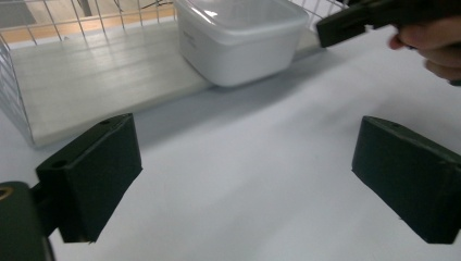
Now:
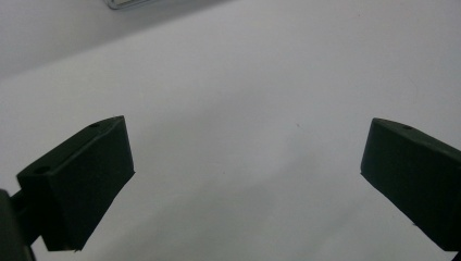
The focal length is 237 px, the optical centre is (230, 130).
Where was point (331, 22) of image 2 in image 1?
[290, 170]
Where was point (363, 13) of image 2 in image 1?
[324, 156]
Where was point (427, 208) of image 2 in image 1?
on the gripper
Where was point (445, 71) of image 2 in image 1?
[412, 247]
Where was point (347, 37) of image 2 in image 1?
[308, 194]
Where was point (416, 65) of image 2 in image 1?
[383, 238]
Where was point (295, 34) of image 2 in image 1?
[251, 190]
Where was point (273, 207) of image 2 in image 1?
out of view
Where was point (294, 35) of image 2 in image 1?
[249, 192]
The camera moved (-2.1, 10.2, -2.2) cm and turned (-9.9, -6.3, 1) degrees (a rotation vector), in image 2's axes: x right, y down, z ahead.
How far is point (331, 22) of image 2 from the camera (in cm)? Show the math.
Same point in image 1: (290, 170)
Lens distortion: small
Without the rotation = (290, 170) rotated by (9.9, 6.3, -1) degrees = (318, 128)
Shift in y = 128 - 22 = 106 px
Pixels from centre = 128 - 130 = -2 px
Depth = (focal length * move down - pixels from centre * move ahead) / shift = (237 * 10.2 - (-2) * (-2.2)) / 106 = (2417.4 - 4.4) / 106 = 2413 / 106 = 22.8 cm
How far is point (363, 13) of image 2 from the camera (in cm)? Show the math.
Same point in image 1: (324, 156)
Lens distortion: small
Without the rotation = (324, 156) rotated by (9.9, 6.3, -1) degrees = (355, 113)
Shift in y = 113 - 13 = 100 px
Pixels from centre = 113 - 130 = -17 px
Depth = (focal length * move down - pixels from centre * move ahead) / shift = (237 * 10.2 - (-17) * (-2.2)) / 100 = (2417.4 - 37.4) / 100 = 2380 / 100 = 23.8 cm
